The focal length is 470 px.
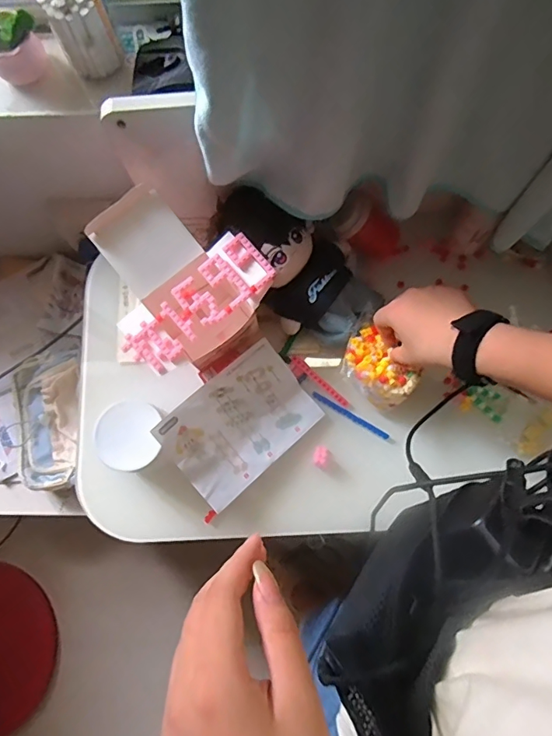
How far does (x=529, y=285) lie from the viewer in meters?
0.601

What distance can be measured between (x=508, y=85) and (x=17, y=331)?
0.769m

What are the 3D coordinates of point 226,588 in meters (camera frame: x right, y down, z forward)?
(-0.024, 0.108, 0.237)

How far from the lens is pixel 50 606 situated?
1.232 metres

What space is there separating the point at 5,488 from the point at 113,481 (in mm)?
299

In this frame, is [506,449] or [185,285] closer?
[185,285]

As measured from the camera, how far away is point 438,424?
586 mm

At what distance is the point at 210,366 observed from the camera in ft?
1.804

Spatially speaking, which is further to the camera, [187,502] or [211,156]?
[187,502]

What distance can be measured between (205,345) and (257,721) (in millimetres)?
450

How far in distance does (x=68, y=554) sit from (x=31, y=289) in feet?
2.564

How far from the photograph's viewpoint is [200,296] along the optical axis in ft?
1.664

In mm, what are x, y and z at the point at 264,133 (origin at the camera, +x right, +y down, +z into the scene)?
(-10, -212, 420)

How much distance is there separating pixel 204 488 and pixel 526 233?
471 mm

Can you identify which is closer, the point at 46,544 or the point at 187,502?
the point at 187,502

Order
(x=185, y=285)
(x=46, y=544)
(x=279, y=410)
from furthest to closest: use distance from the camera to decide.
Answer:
(x=46, y=544) > (x=279, y=410) > (x=185, y=285)

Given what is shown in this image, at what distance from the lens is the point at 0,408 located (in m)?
0.759

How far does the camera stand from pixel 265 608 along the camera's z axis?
23.9cm

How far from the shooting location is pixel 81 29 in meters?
0.435

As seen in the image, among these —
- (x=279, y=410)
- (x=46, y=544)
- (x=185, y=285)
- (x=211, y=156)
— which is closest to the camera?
(x=211, y=156)

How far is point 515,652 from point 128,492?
434mm

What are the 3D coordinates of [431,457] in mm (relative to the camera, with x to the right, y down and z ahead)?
(191, 110, 587)

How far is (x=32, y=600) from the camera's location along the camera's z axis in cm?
122.4
